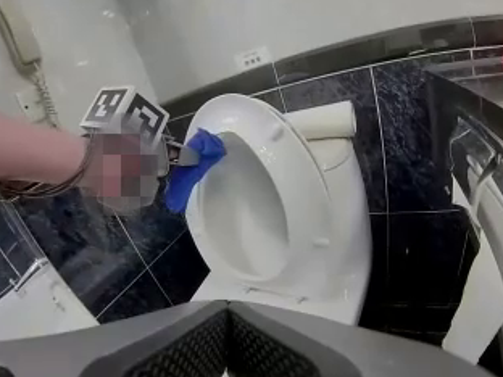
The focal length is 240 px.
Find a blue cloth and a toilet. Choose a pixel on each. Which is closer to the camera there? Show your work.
Blue cloth: at (212, 149), depth ≈ 42.0 cm
Toilet: at (279, 226), depth ≈ 50.8 cm
Comparison: 42.0 < 50.8
Answer: blue cloth
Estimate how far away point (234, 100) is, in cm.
47.8
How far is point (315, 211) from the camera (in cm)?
42.9
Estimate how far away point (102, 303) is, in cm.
63.1
